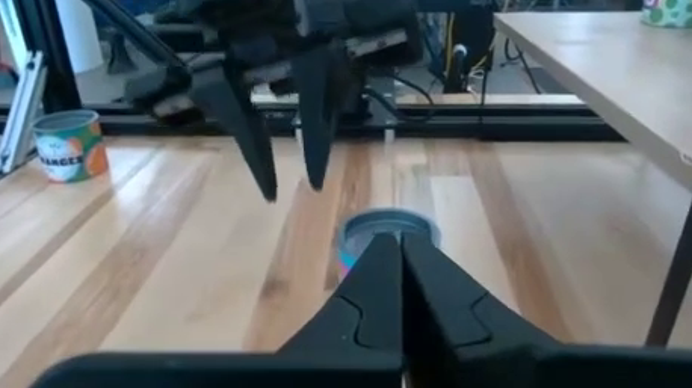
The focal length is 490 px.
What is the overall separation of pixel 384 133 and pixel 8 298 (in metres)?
0.396

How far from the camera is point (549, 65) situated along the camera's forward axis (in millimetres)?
338

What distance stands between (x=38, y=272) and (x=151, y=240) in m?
0.084

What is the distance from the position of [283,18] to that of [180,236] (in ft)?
0.708

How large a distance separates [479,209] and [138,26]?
431mm

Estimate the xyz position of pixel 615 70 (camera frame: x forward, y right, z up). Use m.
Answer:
(0.298, 0.165, 0.076)

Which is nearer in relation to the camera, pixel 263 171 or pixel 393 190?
pixel 263 171

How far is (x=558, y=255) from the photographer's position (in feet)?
1.223

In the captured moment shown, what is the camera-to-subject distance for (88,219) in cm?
44.1

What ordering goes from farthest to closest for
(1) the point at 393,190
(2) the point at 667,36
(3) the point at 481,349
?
(1) the point at 393,190
(2) the point at 667,36
(3) the point at 481,349

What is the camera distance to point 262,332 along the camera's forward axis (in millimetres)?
311

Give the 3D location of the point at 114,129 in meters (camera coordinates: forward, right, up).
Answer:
(0.618, -0.295, 0.083)

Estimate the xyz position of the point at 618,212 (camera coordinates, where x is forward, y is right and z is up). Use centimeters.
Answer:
(42.5, 23.5, -1.5)

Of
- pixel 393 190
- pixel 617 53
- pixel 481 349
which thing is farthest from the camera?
pixel 393 190

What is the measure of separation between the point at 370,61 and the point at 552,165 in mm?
293

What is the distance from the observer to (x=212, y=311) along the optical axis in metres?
0.329

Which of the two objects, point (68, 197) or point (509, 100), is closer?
point (68, 197)

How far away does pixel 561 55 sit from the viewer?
1.093ft

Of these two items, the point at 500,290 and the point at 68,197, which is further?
the point at 68,197

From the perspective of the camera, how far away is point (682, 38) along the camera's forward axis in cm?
37.0

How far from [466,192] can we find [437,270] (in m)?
0.394

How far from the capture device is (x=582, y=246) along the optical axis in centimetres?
38.2

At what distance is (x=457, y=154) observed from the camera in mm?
540
